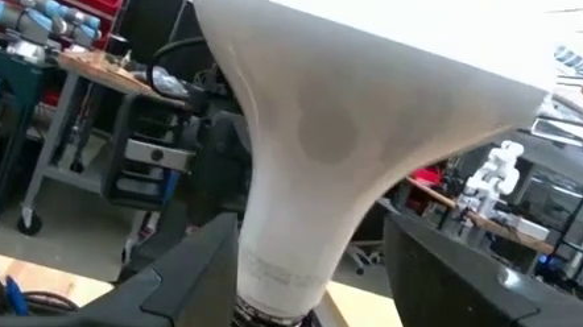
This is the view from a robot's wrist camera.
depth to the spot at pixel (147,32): 350 centimetres
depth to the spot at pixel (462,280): 7 centimetres
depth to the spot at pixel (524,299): 6 centimetres
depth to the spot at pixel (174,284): 7 centimetres
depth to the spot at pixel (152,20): 350 centimetres
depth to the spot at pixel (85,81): 220 centimetres
